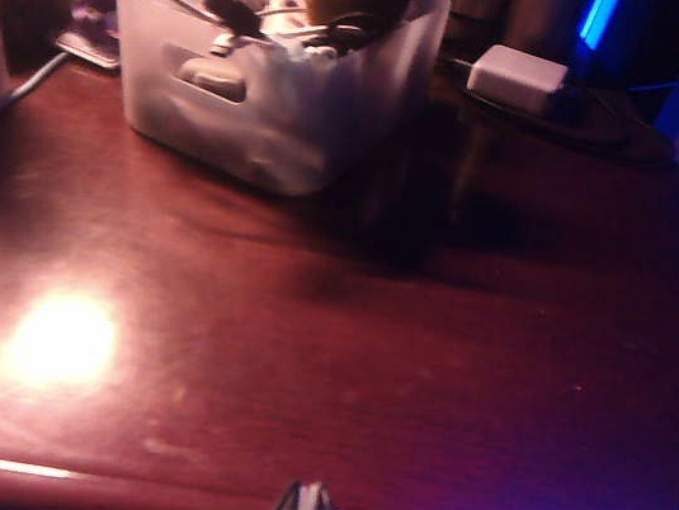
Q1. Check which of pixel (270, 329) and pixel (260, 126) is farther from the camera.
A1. pixel (260, 126)

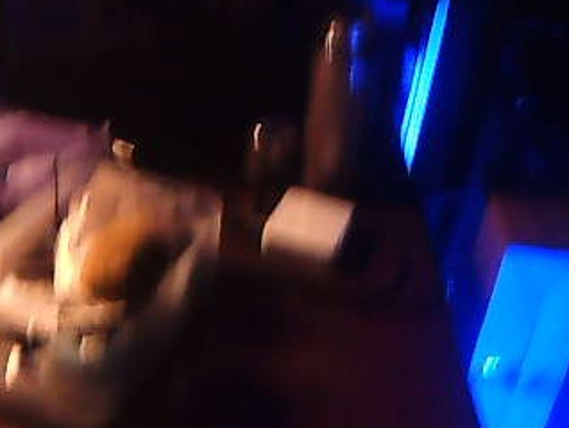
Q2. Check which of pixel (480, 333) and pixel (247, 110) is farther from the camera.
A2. pixel (247, 110)

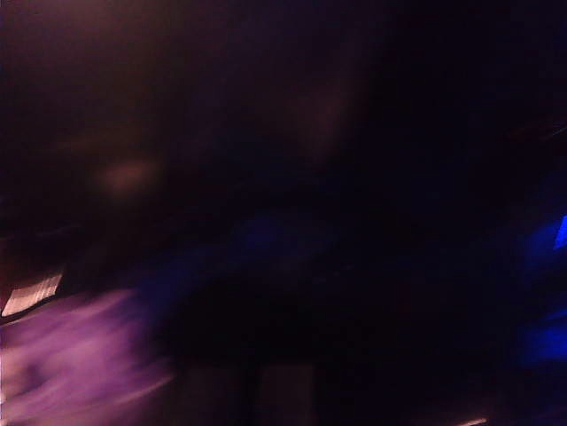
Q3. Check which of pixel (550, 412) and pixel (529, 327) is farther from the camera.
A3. pixel (529, 327)

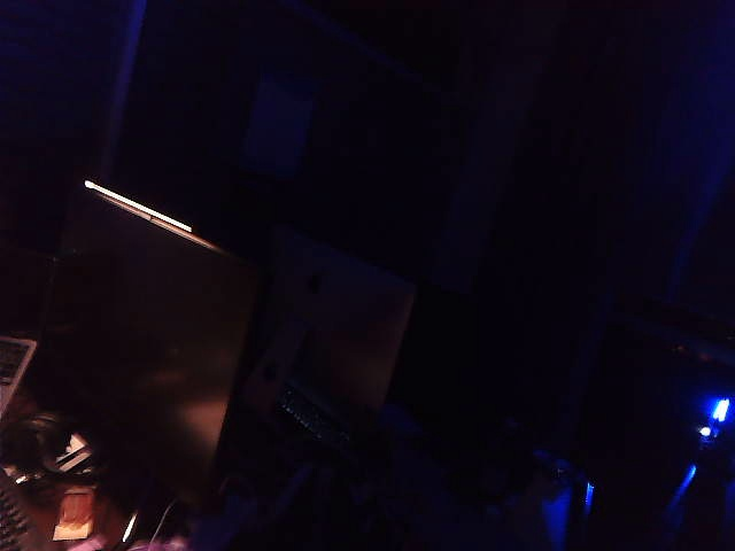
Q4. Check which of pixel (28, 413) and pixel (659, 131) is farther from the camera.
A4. pixel (659, 131)

